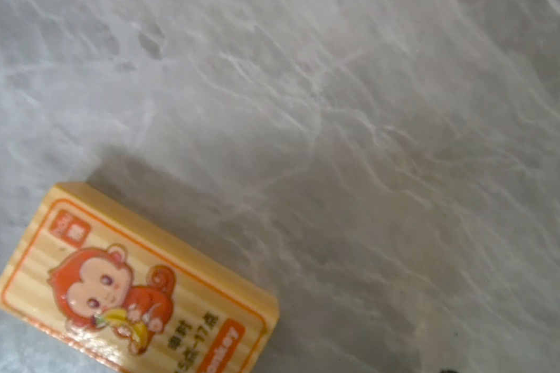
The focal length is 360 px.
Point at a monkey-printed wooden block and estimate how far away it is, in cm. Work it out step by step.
Location: (110, 284)
Endpoints: (24, 235), (254, 362)
Span in pixels = √((254 - 24)² + (362 - 235)²) = 263 px
Physical span ≈ 6.0 cm
Distance = focal length · physical span / span in pixels = 360 · 6.0 / 263 = 8.2 cm
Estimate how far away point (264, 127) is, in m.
0.099
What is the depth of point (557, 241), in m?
0.109
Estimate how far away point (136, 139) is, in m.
0.096
